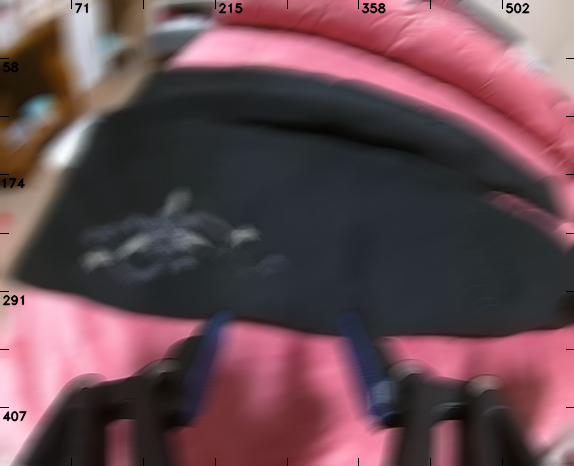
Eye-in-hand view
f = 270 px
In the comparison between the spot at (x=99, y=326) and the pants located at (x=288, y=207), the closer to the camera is the spot at (x=99, y=326).
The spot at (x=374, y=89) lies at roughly 0.385 meters from the camera.
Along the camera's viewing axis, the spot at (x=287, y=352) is 0.173 meters out.
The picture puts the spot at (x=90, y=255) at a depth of 0.176 meters.
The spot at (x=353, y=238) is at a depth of 0.224 meters.
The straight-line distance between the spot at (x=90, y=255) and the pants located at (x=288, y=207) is 0.170 meters.
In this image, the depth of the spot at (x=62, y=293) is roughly 0.158 meters.
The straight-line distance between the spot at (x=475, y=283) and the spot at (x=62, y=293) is 0.371 meters.
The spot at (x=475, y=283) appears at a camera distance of 0.225 meters.
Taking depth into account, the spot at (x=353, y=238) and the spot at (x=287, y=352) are 0.107 meters apart.
